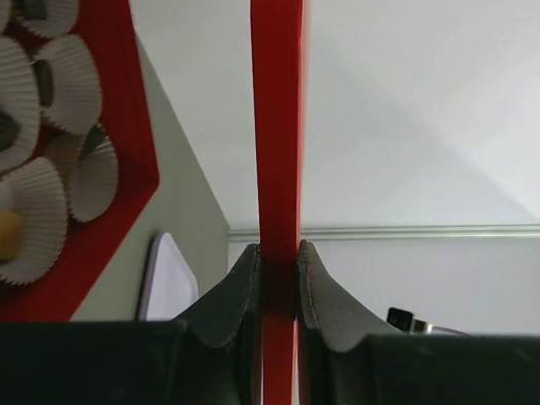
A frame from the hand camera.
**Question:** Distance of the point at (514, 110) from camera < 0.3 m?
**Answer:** No.

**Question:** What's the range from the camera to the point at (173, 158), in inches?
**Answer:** It's 25.0 in away.

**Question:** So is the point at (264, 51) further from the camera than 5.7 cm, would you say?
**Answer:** Yes.

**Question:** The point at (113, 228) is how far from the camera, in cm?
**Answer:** About 29.9 cm.

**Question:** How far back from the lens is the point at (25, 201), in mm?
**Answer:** Approximately 237 mm.

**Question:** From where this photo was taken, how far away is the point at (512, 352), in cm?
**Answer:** I'd say 3.2 cm.

